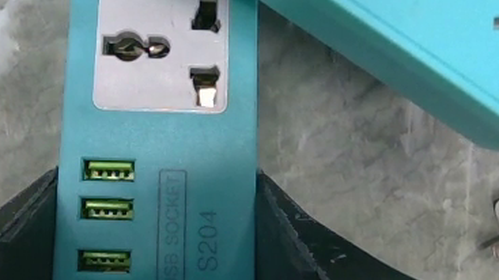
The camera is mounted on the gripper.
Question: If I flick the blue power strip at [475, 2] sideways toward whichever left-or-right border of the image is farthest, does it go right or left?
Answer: left

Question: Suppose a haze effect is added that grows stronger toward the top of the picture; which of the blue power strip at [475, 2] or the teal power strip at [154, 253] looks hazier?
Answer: the blue power strip

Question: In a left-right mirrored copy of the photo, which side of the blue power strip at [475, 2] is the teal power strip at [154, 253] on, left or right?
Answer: right

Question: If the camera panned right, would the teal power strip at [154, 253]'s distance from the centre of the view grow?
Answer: yes

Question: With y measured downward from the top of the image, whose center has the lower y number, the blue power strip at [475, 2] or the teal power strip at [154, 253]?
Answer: the blue power strip

